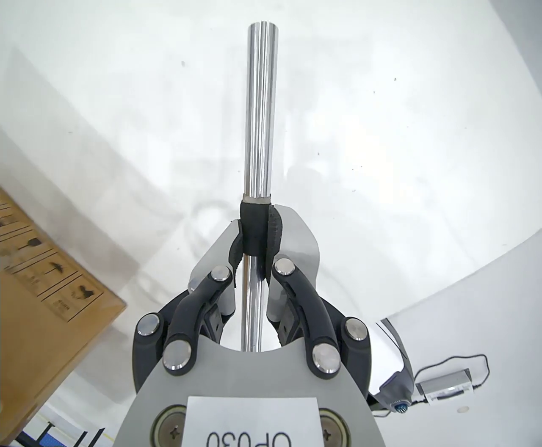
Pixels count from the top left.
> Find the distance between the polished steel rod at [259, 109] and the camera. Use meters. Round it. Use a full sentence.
The distance from the camera to the polished steel rod at [259, 109] comes out to 0.10 m.
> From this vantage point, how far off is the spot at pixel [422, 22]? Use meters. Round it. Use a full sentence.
Judging by eye, the spot at pixel [422, 22] is 0.11 m from the camera.
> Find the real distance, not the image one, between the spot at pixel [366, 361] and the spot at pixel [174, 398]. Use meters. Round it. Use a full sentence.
Going straight from the spot at pixel [366, 361] to the spot at pixel [174, 398] covers 0.06 m.
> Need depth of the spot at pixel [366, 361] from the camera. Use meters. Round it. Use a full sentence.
The distance from the camera to the spot at pixel [366, 361] comes out to 0.06 m.
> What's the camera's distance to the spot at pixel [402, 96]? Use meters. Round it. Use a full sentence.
The spot at pixel [402, 96] lies at roughly 0.13 m from the camera.
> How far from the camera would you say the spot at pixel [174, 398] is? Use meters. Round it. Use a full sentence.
In this image, the depth of the spot at pixel [174, 398] is roughly 0.05 m.
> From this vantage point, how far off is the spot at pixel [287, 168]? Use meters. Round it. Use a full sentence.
Measured from the camera, the spot at pixel [287, 168] is 0.15 m away.
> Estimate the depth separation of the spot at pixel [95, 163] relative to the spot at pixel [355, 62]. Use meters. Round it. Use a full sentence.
Compared with the spot at pixel [355, 62], the spot at pixel [95, 163] is farther from the lens by 0.06 m.
